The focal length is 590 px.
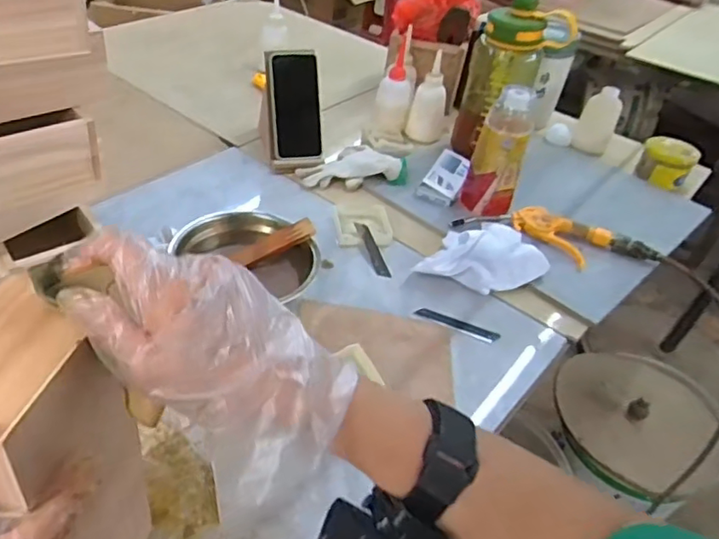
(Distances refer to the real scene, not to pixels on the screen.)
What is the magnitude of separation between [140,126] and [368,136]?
0.39 metres

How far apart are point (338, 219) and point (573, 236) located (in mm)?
337

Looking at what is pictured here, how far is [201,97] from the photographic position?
1.17 meters

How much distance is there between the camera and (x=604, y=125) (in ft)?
3.64

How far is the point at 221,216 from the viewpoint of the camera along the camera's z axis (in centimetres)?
70.5

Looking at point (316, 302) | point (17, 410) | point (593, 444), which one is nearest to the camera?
point (17, 410)

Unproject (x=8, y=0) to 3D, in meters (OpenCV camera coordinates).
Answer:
(-0.250, -0.192, 0.385)

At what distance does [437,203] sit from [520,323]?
251 mm

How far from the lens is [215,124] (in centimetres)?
106.8

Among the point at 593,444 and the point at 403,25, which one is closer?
the point at 403,25

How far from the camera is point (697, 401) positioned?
4.340 ft

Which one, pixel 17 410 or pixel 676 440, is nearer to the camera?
pixel 17 410

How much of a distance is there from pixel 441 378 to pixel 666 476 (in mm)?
780

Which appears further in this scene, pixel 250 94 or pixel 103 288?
pixel 250 94

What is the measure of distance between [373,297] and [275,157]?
13.20 inches

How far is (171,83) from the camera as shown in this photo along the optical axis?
1.22m

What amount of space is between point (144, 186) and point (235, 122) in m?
0.28

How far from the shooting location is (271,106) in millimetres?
957

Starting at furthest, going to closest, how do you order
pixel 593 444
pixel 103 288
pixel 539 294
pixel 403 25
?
pixel 593 444, pixel 403 25, pixel 539 294, pixel 103 288

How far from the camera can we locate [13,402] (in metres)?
0.25

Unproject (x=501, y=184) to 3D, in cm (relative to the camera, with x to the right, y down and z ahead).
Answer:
(20.1, -12.4, 88.2)

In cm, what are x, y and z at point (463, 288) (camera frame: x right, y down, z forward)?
(13.1, 2.3, 78.7)

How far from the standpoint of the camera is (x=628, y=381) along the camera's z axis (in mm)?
1359
